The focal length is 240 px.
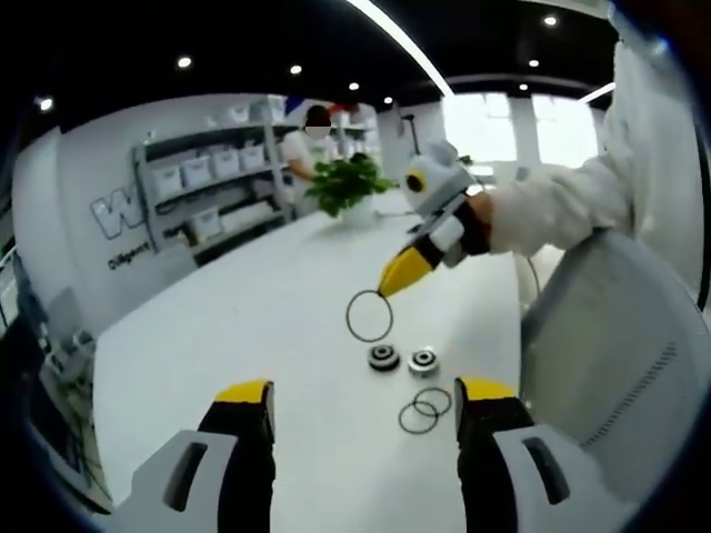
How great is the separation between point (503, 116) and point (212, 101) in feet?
17.635

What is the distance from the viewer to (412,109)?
4.514 m

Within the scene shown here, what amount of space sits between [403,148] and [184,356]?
5.438 m

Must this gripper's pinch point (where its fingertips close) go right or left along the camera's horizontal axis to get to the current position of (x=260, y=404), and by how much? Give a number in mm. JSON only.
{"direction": "left", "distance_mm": 45}

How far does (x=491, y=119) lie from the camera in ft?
12.265

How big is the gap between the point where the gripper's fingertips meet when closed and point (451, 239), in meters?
0.150

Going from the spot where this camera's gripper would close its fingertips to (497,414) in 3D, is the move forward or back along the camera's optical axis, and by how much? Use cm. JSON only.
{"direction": "back", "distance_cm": 5.1}

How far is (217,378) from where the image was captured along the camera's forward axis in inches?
12.23

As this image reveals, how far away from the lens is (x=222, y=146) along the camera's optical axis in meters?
2.149

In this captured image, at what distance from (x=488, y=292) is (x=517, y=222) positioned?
0.663ft

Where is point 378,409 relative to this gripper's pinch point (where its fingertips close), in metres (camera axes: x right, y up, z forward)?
(0.017, -0.099, 0.125)

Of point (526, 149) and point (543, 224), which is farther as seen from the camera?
point (526, 149)

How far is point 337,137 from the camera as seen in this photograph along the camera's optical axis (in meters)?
3.309

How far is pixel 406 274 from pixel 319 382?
0.643 ft

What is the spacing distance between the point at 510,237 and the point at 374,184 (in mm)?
732

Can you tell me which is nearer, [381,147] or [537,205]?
[537,205]

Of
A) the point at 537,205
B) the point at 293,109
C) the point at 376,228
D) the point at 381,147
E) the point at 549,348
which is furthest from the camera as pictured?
the point at 381,147

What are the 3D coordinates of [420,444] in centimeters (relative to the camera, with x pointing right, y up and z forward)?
(6.1, -17.5, 18.9)

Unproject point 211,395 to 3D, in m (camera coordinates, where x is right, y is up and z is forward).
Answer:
(-0.230, -0.190, 0.274)

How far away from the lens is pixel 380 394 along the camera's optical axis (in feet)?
0.852

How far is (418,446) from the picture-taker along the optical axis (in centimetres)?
18.8

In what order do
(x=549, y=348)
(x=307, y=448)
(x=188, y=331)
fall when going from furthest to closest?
(x=188, y=331)
(x=549, y=348)
(x=307, y=448)

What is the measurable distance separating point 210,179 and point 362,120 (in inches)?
130.56

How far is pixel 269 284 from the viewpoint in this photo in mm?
613

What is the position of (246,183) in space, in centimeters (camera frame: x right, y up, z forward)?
(-145.7, 113.0, 260.1)

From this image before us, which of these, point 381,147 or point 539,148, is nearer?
point 539,148

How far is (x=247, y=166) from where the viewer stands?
2.034 metres
